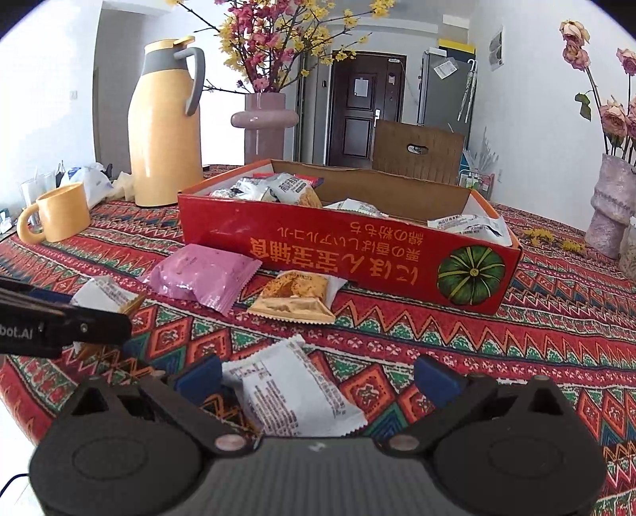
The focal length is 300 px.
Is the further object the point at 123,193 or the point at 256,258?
the point at 123,193

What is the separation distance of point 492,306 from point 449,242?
7.6 centimetres

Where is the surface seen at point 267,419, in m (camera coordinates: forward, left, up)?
(0.114, 0.022, -0.056)

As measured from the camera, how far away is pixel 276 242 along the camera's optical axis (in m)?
0.259

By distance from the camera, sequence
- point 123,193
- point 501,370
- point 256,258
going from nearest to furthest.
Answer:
point 501,370 → point 256,258 → point 123,193

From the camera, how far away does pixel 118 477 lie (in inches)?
1.45

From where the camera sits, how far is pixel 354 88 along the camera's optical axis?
388.7cm

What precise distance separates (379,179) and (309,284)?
263 millimetres

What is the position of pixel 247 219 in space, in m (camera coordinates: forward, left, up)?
(0.254, 0.064, 0.060)

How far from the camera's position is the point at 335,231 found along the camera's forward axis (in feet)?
0.773

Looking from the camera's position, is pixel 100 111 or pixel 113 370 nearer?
pixel 113 370

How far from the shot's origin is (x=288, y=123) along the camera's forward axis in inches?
21.69

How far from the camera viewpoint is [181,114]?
389 millimetres

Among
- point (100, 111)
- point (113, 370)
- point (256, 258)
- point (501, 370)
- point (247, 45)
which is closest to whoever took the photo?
point (113, 370)

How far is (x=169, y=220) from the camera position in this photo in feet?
1.281

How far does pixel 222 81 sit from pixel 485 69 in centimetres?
249.8

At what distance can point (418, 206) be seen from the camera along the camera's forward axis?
0.417 meters

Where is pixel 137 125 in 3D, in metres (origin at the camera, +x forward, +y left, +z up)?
(0.378, 0.307, 0.274)

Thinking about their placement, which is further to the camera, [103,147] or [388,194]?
[103,147]

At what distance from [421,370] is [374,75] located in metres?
4.949

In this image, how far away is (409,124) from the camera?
3.591ft

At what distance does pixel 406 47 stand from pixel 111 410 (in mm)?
4890

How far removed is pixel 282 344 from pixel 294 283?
0.089 meters
